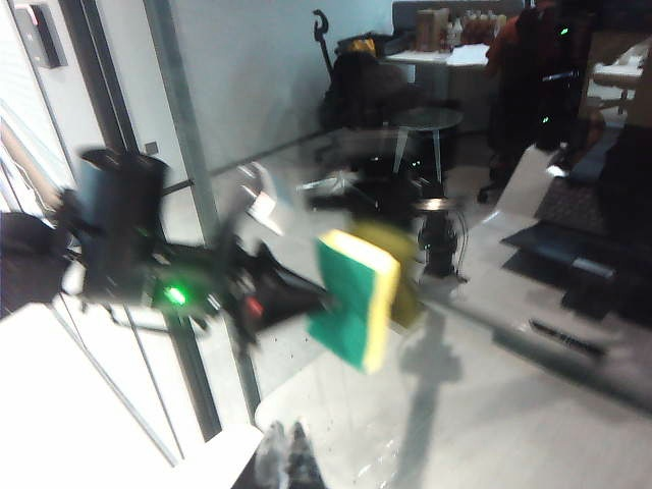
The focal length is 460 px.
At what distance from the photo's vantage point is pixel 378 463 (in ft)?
2.417

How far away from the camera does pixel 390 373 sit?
896mm

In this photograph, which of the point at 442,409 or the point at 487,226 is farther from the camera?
the point at 487,226

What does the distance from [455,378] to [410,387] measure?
90 millimetres

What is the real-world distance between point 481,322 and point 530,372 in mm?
148

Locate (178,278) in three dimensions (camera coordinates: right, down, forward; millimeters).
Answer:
(-116, 27, 352)

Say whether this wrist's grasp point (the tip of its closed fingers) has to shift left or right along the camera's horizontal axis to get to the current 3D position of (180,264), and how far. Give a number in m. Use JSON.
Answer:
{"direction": "left", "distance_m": 0.107}

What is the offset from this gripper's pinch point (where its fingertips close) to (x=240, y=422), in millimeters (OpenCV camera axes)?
(-159, 293, 761)

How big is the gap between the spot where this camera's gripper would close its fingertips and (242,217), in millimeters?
269

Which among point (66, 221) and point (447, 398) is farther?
point (447, 398)

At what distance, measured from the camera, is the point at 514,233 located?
1.206m

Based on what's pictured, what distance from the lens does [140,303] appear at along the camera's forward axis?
0.349 metres

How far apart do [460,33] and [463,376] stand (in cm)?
359.5

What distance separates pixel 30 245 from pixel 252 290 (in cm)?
15.4

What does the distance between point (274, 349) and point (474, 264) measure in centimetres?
53.3

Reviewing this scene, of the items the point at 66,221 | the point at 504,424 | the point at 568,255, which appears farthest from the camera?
the point at 568,255

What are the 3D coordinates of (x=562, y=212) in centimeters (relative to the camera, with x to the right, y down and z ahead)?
(60.6, -8.0, 122.2)

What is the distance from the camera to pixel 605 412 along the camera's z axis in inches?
31.01

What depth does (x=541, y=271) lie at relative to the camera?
3.547ft

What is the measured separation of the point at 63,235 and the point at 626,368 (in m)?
0.904

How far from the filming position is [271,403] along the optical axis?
2.787 ft

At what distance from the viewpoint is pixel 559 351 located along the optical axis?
881 mm

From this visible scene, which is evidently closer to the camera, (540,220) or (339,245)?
(339,245)

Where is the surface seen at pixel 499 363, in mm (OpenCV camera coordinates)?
(324, 232, 898)

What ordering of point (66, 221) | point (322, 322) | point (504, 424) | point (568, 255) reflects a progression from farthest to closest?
point (568, 255)
point (504, 424)
point (322, 322)
point (66, 221)

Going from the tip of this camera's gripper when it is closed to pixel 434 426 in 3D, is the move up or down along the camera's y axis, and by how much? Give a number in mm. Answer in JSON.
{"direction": "down", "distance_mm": 274}

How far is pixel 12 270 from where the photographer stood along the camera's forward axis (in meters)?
0.304
